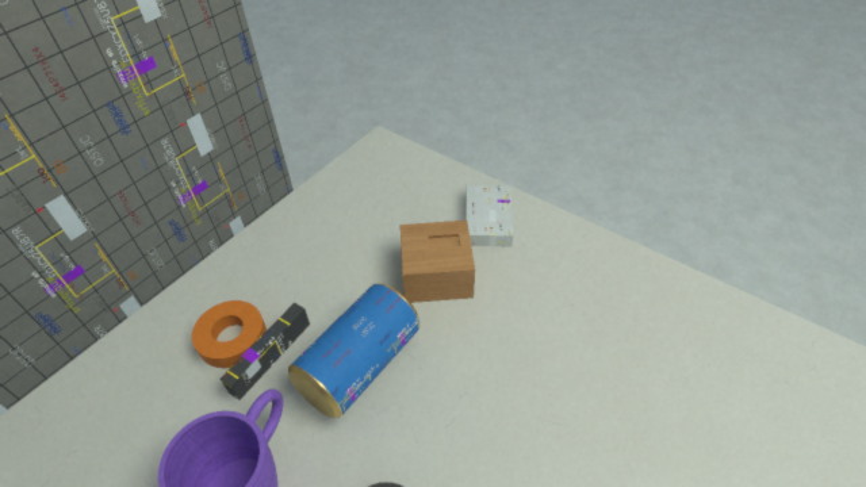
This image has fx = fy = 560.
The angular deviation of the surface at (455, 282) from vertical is 0°.
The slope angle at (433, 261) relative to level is 0°.
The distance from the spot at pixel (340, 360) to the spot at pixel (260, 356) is 0.095 meters.
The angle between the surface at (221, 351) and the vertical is 88°.
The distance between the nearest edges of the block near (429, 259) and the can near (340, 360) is 0.025 meters.
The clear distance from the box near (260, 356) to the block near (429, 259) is 0.104 meters.
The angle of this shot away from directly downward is 42°.
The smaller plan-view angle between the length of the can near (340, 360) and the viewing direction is 38°.
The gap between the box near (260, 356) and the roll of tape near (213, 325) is 0.008 meters.
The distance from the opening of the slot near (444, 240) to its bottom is 0.004 meters.
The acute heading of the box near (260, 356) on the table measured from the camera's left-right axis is 57°.
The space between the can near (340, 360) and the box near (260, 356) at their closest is 0.038 meters.
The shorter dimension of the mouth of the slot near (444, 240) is 0.018 meters.
